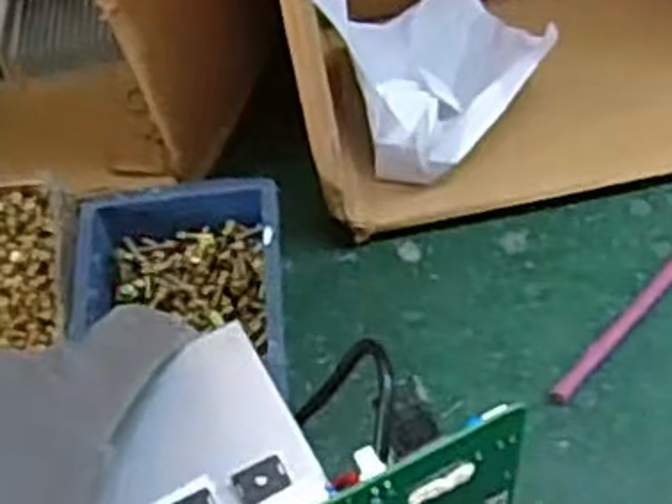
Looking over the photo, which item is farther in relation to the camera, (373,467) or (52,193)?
(52,193)

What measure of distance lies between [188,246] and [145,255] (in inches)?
0.83

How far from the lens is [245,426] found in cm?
35.1

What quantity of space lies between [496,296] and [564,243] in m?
0.047

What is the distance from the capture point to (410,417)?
334 mm

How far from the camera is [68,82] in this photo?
640 millimetres

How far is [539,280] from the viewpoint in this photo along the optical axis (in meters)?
0.545

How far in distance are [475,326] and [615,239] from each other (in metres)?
0.088

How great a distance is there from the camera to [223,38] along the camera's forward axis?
55.0 centimetres

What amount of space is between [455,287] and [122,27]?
20.2 centimetres

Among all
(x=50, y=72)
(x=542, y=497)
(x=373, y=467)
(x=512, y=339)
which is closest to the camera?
(x=373, y=467)

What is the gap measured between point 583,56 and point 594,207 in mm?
100

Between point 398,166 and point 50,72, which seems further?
point 50,72

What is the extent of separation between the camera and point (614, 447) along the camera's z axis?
48.5 cm

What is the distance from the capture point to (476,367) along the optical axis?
0.519 metres

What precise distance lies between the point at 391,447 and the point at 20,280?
0.901 feet

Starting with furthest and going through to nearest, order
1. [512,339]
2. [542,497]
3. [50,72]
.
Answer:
[50,72]
[512,339]
[542,497]

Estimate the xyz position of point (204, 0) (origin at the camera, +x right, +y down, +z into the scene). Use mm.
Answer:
(-62, -119, 525)

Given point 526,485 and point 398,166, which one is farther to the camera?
point 398,166

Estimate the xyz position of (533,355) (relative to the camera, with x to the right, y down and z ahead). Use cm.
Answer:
(9.4, 4.9, 52.1)

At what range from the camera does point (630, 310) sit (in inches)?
20.44

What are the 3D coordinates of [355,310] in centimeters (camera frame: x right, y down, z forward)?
(1.0, 2.9, 54.4)

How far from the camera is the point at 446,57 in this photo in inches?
24.89
